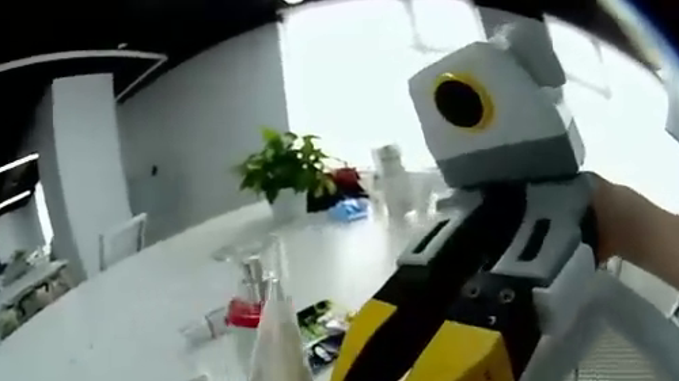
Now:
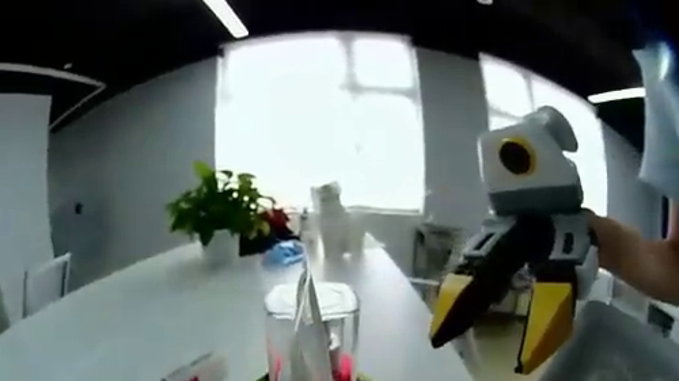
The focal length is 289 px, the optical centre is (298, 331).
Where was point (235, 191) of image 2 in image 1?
[299, 152]
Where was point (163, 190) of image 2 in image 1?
[235, 150]
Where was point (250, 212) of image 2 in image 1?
[316, 171]
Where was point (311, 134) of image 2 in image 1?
[381, 94]
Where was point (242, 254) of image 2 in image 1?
[309, 210]
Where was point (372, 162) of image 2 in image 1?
hidden
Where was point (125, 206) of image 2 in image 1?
[200, 167]
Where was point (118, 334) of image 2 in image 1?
[183, 282]
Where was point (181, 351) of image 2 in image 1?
[232, 296]
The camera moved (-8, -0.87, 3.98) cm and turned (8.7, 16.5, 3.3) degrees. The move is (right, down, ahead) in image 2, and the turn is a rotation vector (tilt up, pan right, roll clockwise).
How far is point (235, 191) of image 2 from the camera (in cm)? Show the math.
Match in image 1: (299, 152)
Lens distortion: too large to triangulate
Depth ≈ 89.2 cm
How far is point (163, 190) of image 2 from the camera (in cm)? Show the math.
Match in image 1: (235, 150)
Lens distortion: too large to triangulate
Depth ≈ 209.7 cm
